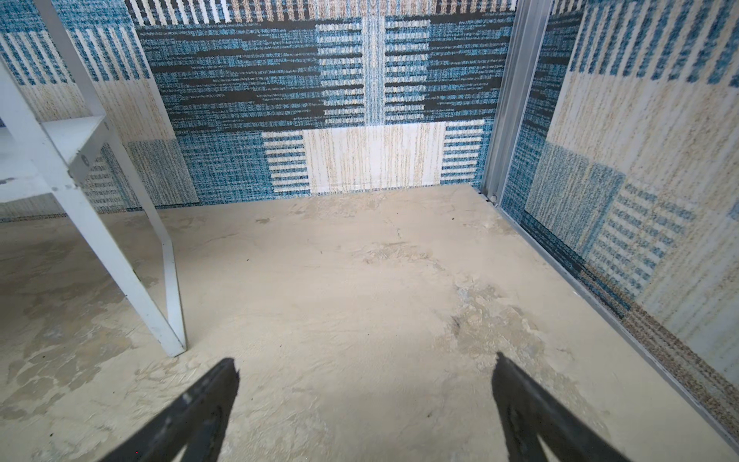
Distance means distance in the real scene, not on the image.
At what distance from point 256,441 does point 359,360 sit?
8.9 centimetres

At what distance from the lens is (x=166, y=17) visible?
36.3 centimetres

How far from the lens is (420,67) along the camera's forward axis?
41.8cm

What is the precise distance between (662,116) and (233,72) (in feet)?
1.715

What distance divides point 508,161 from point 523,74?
0.130 m

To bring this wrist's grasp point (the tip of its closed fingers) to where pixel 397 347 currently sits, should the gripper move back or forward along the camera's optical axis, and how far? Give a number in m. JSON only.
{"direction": "forward", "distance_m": 0.138}

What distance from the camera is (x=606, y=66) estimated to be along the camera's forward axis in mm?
290

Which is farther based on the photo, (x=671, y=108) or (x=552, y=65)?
(x=552, y=65)

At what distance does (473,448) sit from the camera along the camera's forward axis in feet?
0.568

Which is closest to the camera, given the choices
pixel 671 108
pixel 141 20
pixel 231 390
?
pixel 231 390

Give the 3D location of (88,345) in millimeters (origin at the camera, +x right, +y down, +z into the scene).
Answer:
(-259, 104, 244)

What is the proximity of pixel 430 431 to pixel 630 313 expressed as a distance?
0.884ft

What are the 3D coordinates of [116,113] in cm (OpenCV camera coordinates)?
(-39.8, -17.0, 41.5)

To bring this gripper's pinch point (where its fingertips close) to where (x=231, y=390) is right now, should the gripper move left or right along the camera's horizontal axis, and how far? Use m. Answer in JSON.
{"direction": "left", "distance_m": 0.046}

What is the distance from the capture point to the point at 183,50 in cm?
38.3

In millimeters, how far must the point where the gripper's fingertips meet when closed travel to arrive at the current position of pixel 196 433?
52

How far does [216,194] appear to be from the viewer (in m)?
0.491

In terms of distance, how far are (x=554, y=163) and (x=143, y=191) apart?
0.558 metres

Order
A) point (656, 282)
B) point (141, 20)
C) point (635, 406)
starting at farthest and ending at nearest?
point (141, 20)
point (656, 282)
point (635, 406)

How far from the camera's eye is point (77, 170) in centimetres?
15.4

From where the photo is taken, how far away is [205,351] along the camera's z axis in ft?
0.774

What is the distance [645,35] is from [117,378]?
561 millimetres

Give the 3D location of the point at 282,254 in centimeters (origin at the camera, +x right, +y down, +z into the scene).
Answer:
(-10.9, 3.4, 34.3)

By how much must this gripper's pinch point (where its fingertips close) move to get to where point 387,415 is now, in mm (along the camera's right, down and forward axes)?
(17, 78, 95)

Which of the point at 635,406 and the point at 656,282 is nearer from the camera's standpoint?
the point at 635,406

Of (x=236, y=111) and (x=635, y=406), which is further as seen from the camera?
(x=236, y=111)

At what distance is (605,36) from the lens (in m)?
0.288
